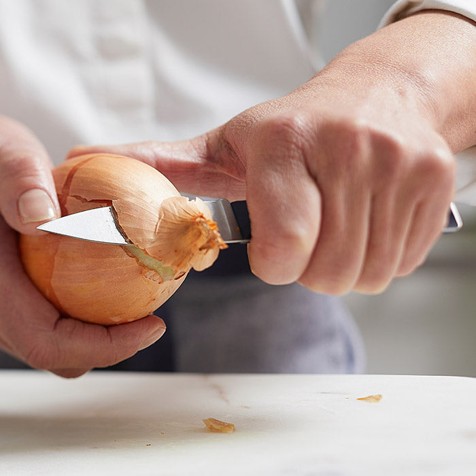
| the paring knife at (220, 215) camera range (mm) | 398 |
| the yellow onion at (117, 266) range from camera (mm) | 402 |
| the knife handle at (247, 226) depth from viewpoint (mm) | 388 |
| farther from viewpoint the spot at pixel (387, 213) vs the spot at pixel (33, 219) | spot at pixel (33, 219) |
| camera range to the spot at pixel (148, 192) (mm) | 404 |
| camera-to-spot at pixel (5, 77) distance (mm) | 539 |
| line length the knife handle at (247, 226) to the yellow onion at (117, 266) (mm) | 61 |
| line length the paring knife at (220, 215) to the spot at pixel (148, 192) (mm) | 35 |
